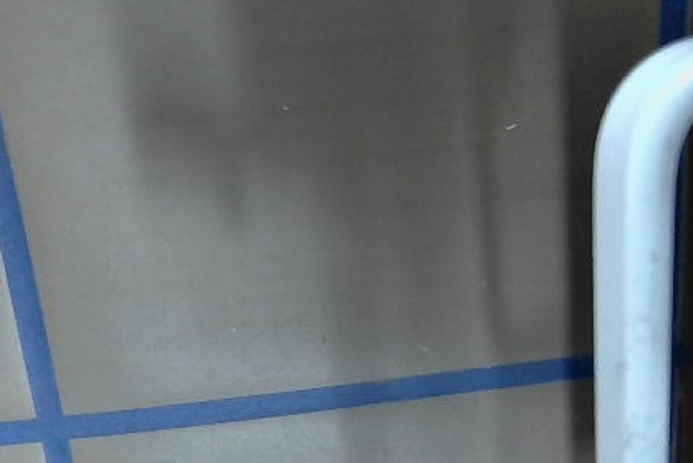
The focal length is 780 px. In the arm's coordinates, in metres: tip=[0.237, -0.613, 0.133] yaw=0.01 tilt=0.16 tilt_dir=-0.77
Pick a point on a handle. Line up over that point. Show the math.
Handle: pixel (632, 336)
Where the gripper would land: (338, 227)
Gap right in the picture ≈ 0.045 m
Gap up in the picture ≈ 0.021 m (as if seen from straight overhead; perspective puts the point's pixel below the landing spot)
Picture right, in the arm's axes = (cos(yaw), sin(yaw)) = (cos(0.01), sin(0.01)) = (1.000, 0.010)
Picture up, in the arm's axes = (-sin(yaw), cos(yaw)) = (-0.010, 1.000)
Move = gap right * picture right + gap up * picture up = 0.045 * (1.000, 0.010) + 0.021 * (-0.010, 1.000) = (0.045, 0.021) m
Goal = tip + move = (0.237, -0.613) + (0.045, 0.021) = (0.282, -0.592) m
Length of the move = sqrt(0.045^2 + 0.021^2) = 0.050 m
Lined up to begin with (within 0.02 m)? 0.050 >= 0.02, so no
